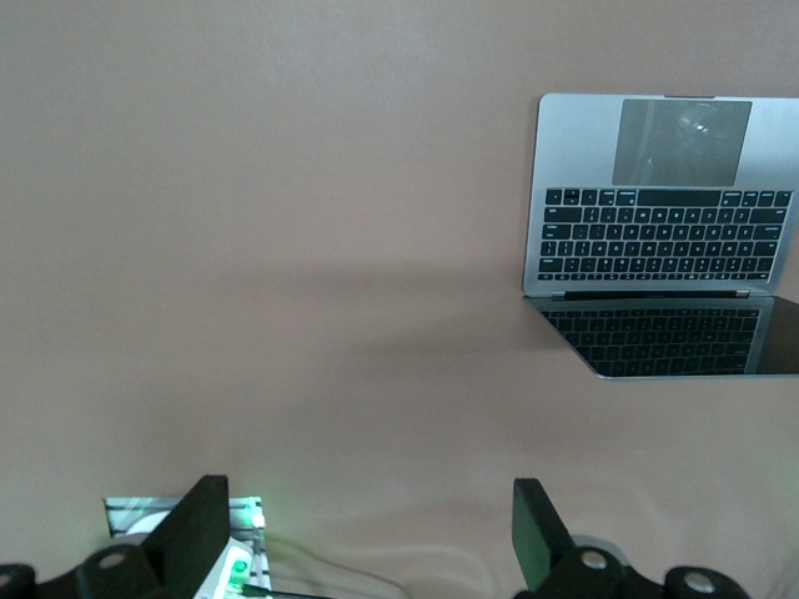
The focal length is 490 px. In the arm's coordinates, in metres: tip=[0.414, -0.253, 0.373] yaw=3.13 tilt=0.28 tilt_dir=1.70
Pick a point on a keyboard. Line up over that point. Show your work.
Keyboard: at (601, 233)
Going straight down, the gripper lands at: (377, 236)
Gap right in the picture ≈ 0.242 m
Gap up in the picture ≈ -0.004 m
Picture right, in the arm's axes = (cos(yaw), sin(yaw)) = (cos(3.13), sin(3.13)) = (-1.000, 0.012)
Picture up, in the arm's axes = (-sin(yaw), cos(yaw)) = (-0.012, -1.000)
Move = gap right × picture right + gap up × picture up = 0.242 × (-1.000, 0.012) + (-0.004) × (-0.012, -1.000) = (-0.242, 0.007) m
Goal = tip + move = (0.414, -0.253) + (-0.242, 0.007) = (0.172, -0.246) m
Length of the move = √((-0.242)² + 0.007²) = 0.242 m
Lined up before moving (within 0.02 m)? 0.242 ≥ 0.02, so no
